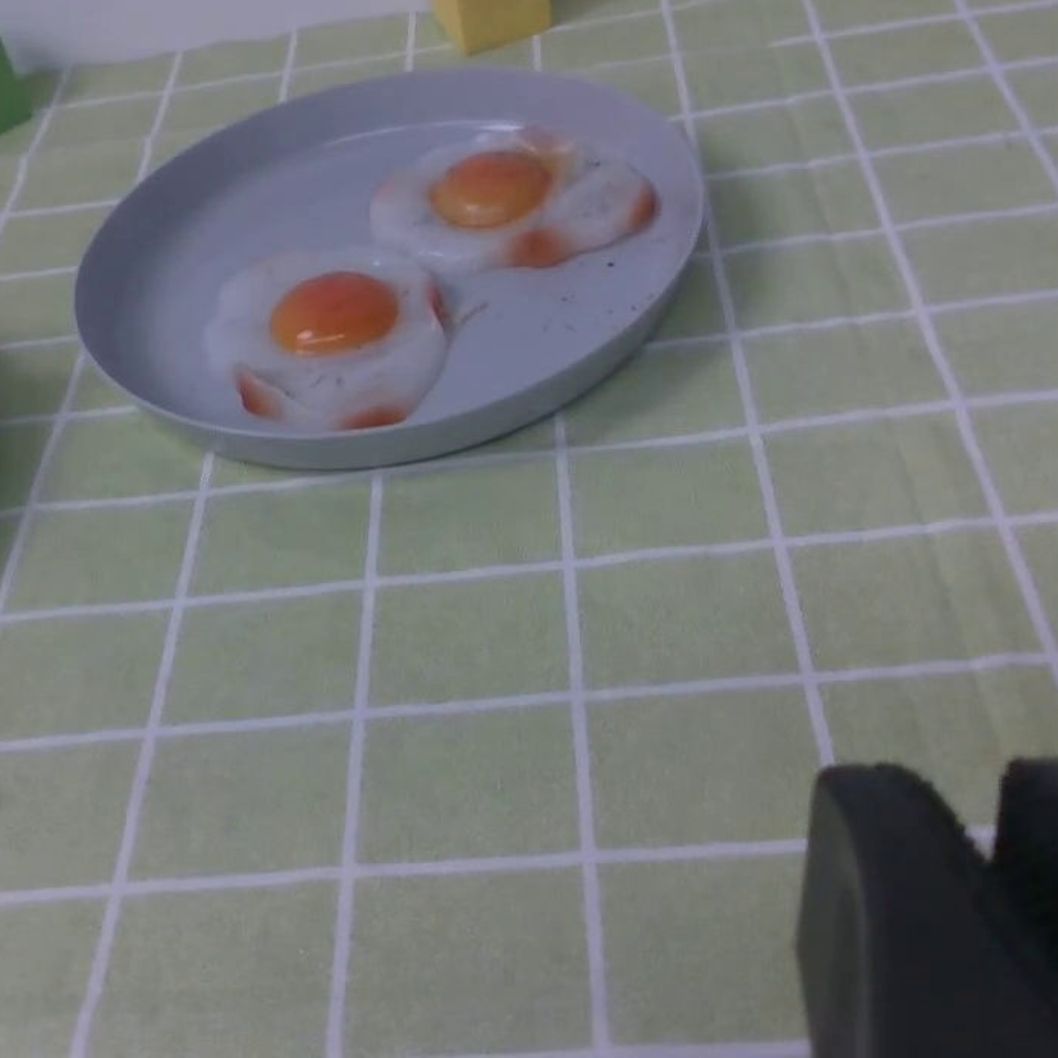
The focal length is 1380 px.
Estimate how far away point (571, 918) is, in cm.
25.7
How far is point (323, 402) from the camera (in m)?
0.373
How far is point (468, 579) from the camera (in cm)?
32.5
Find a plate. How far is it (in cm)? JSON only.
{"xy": [258, 195], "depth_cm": 46.6}
